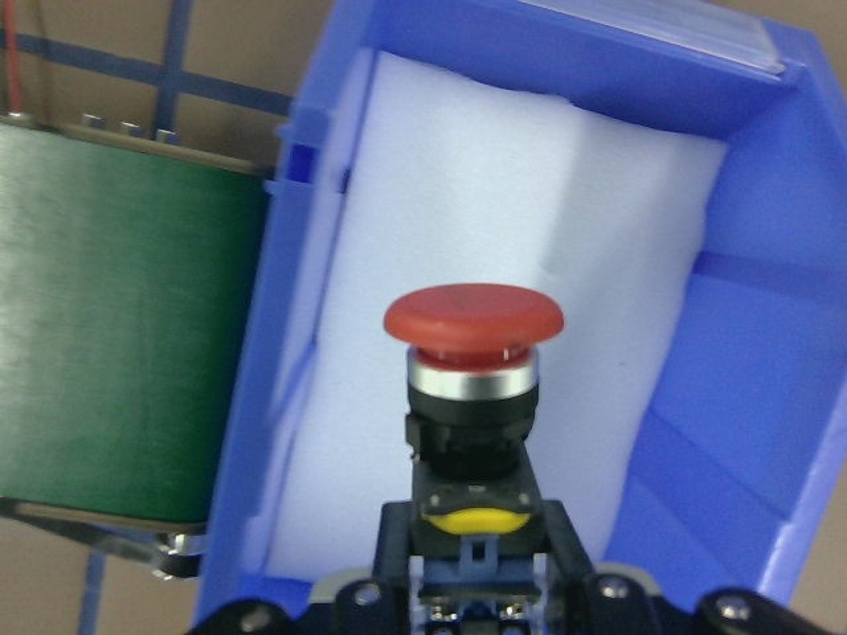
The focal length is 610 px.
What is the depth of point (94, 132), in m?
0.235
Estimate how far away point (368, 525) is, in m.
0.334
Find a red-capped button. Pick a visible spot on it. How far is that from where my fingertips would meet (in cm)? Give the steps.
Where the fingertips would meet: pixel (472, 543), depth: about 16.0 cm
Red-capped button: pixel (463, 324), depth: about 13.1 cm
Ahead = object depth - fingertip depth = 13.1 - 16.0 = -2.9 cm
Right of the fingertips: about -0.4 cm
Down from the fingertips: about -5.8 cm
Total distance = sqrt(ahead^2 + right^2 + down^2) = sqrt((-2.9)^2 + (-0.4)^2 + (-5.8)^2) = 6.5 cm
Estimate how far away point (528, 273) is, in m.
0.316
